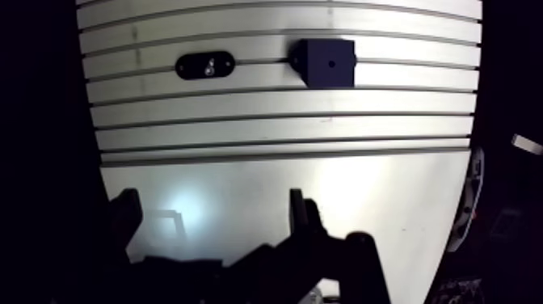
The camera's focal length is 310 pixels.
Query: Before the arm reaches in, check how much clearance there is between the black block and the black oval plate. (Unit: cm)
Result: 9.2
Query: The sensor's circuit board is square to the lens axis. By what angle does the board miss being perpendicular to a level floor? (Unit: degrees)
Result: 70
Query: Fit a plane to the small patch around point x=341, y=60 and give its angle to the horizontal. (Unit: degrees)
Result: 2
